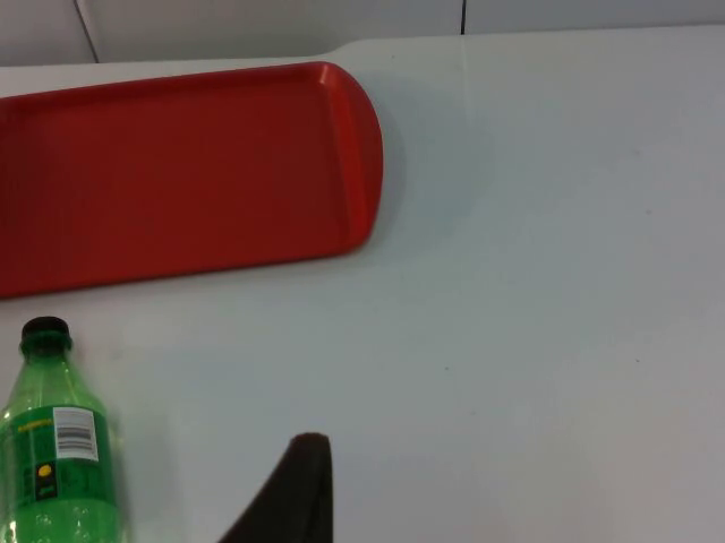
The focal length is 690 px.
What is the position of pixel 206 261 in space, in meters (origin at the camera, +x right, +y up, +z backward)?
(-0.118, 0.022, -0.526)

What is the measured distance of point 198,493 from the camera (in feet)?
1.350

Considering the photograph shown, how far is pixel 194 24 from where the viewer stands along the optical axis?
2.373 feet

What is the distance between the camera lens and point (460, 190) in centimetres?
57.2

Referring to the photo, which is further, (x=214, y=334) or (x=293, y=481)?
(x=214, y=334)

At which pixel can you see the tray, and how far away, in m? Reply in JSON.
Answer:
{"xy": [170, 171], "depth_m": 0.603}

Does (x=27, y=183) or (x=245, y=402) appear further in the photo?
(x=27, y=183)

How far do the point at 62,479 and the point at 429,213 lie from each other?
1.079 feet

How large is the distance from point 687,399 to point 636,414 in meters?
0.035

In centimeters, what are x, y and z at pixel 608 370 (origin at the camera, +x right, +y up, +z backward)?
(16.1, -5.2, -45.1)

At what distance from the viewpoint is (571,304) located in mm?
488

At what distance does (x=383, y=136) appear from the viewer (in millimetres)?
624

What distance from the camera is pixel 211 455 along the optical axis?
0.427 m

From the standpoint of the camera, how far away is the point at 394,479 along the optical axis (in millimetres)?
410

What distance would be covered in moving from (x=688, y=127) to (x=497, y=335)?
291 mm

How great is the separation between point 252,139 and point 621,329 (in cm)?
35.5

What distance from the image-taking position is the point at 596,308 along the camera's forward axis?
0.485m

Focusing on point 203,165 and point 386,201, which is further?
point 203,165
